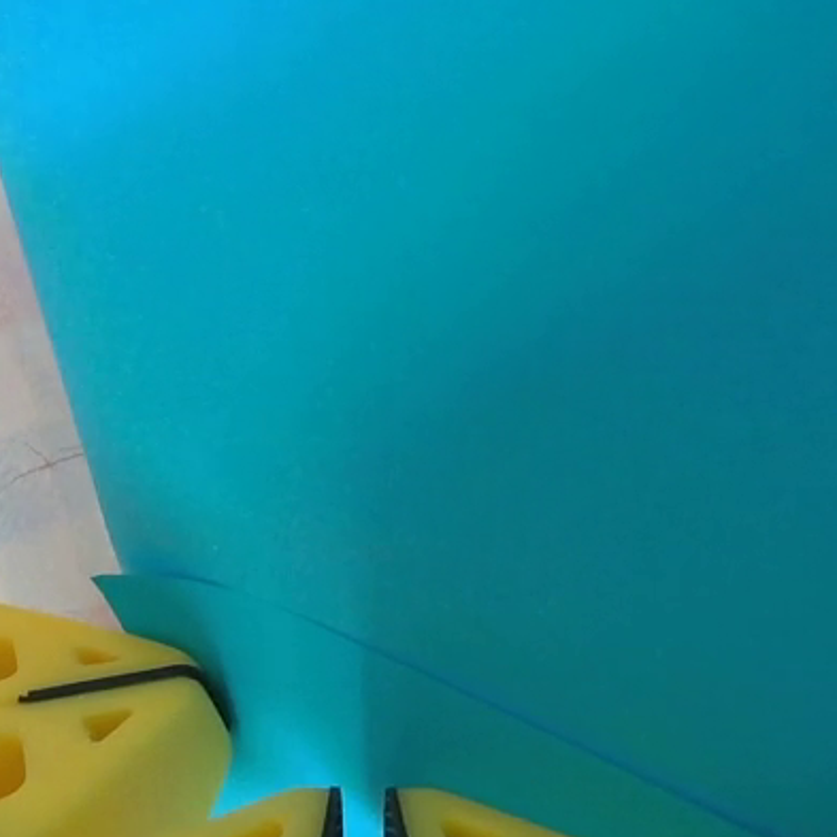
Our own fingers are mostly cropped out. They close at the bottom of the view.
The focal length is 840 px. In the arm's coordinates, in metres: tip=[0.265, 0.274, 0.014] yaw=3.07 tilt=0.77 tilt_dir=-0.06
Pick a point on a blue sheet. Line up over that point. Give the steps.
Blue sheet: at (569, 352)
Where the gripper would land: (378, 817)
Gap right in the image ~ 0.018 m
Gap up in the image ~ 0.056 m
Image right, in the arm's axes = (cos(yaw), sin(yaw)) = (cos(3.07), sin(3.07)) = (-0.997, 0.072)
Image up, in the arm's axes = (-sin(yaw), cos(yaw)) = (-0.072, -0.997)
Move = gap right * image right + gap up * image up = 0.018 * (-0.997, 0.072) + 0.056 * (-0.072, -0.997) = (-0.022, -0.055) m
Target = tip + move = (0.265, 0.274) + (-0.022, -0.055) = (0.243, 0.219) m
Length of the move = sqrt((-0.022)**2 + (-0.055)**2) = 0.059 m
Lined up before moving (within 0.02 m)? 0.059 >= 0.02, so no
